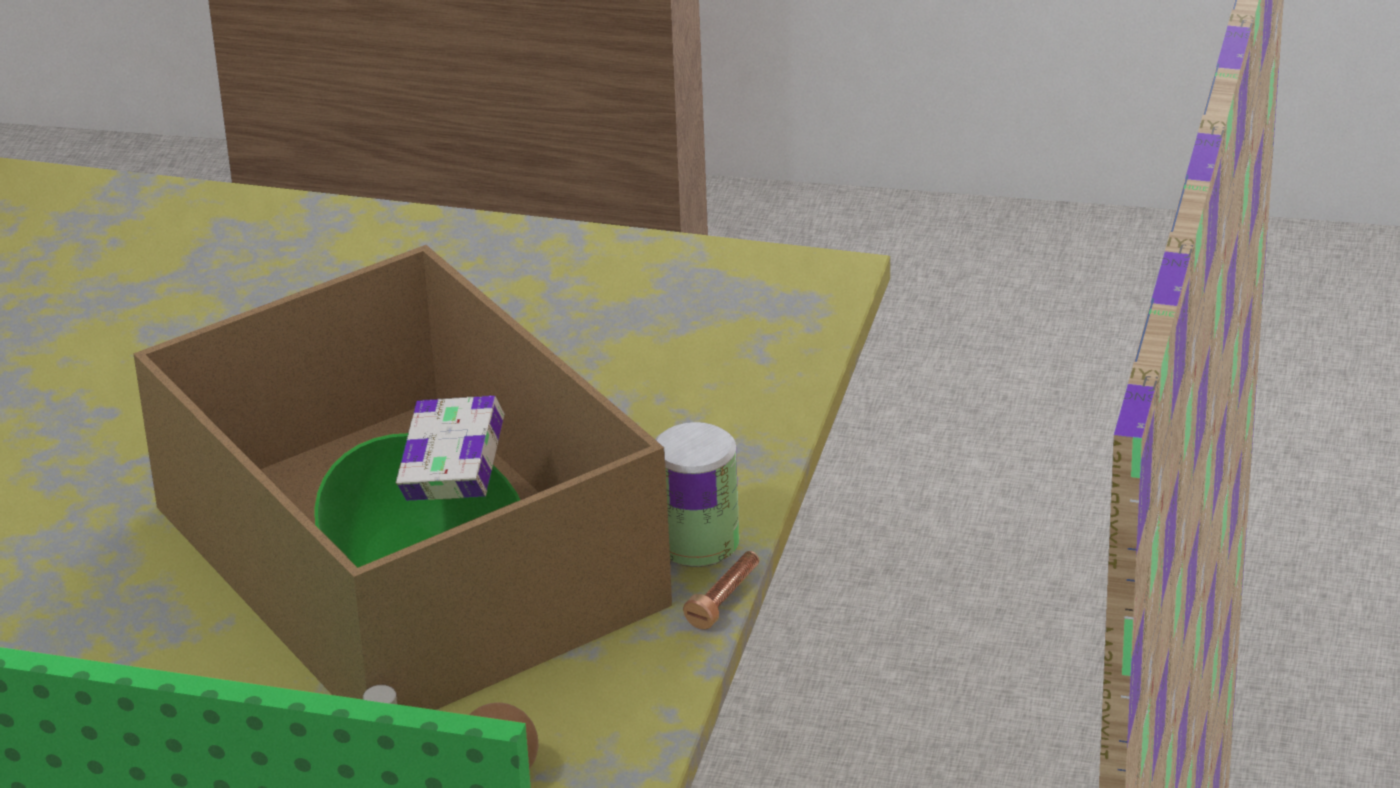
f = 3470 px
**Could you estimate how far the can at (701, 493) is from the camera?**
Approx. 3.02 meters.

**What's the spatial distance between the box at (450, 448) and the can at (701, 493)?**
Approx. 0.22 meters.

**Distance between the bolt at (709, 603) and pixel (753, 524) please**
Approx. 0.16 meters.

